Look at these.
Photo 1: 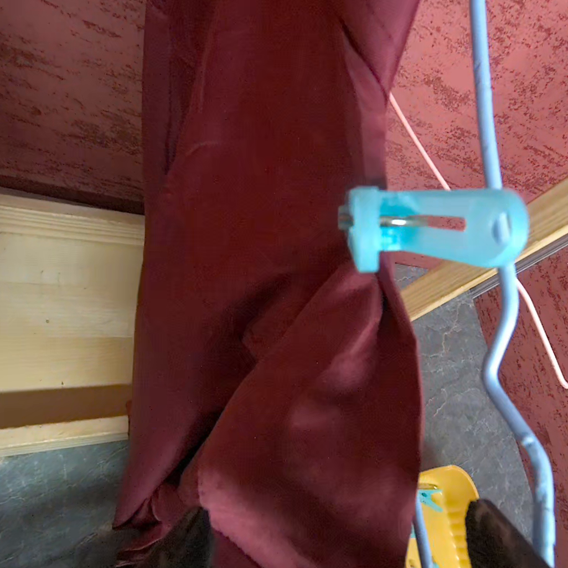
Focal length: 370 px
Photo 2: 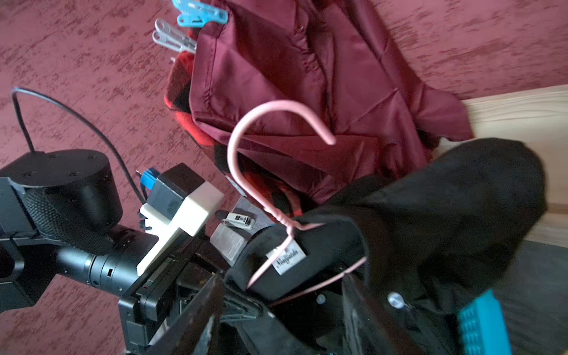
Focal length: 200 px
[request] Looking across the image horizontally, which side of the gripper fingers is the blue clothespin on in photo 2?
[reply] left
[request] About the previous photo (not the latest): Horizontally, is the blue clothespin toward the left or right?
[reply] right
